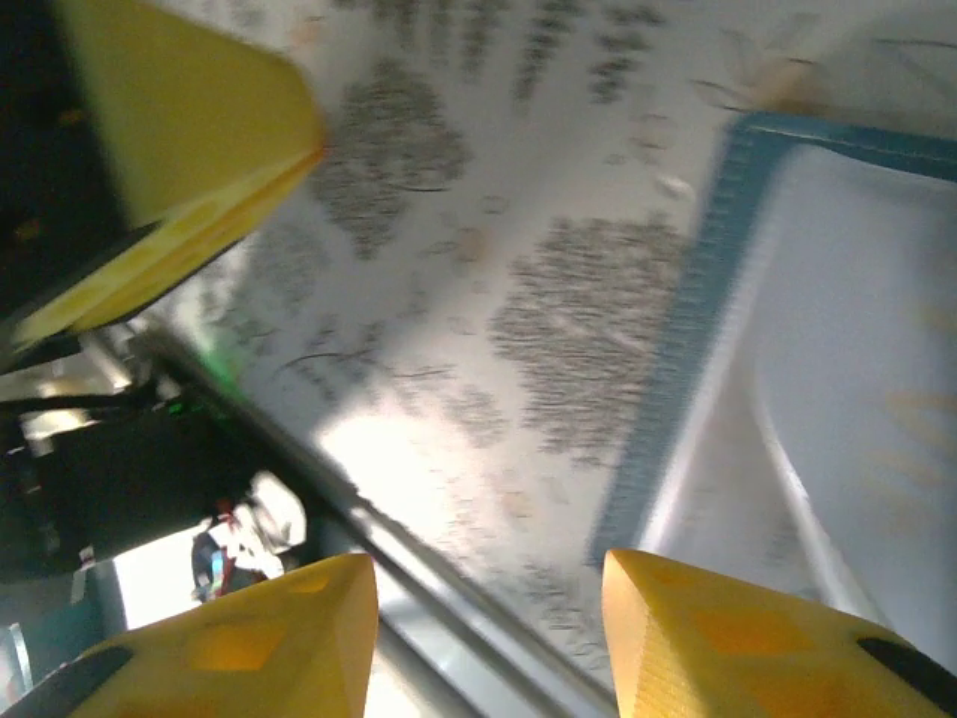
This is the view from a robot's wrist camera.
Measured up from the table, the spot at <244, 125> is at 6.6 cm.
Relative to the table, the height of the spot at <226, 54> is 6.7 cm.
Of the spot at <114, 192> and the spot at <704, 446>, the spot at <114, 192> is higher.
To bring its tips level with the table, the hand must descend 5.4 cm.
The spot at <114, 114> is 8.5 cm above the table.
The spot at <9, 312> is 10.0 cm above the table.
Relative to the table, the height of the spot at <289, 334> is 0.0 cm.
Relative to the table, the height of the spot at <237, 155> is 6.8 cm.
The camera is 11.5 cm above the table.
